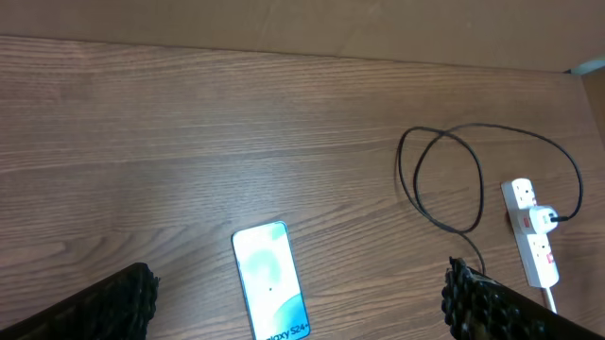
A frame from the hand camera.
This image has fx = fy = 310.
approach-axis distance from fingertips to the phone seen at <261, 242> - 10 inches.
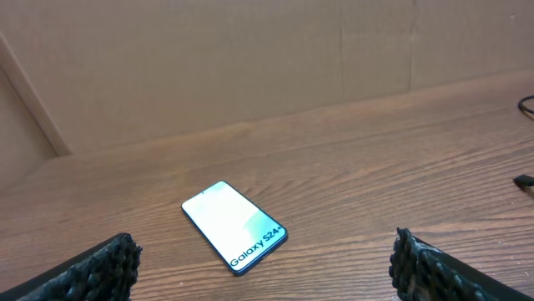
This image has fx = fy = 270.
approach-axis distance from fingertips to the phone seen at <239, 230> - 7 inches.
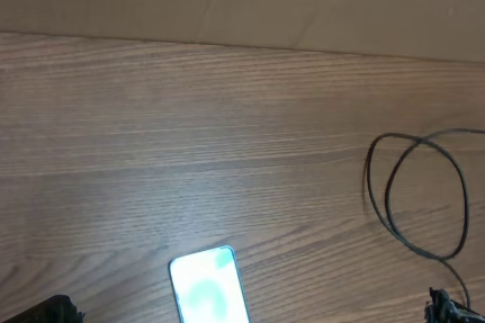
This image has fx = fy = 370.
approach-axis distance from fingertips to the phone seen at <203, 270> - 10 inches.
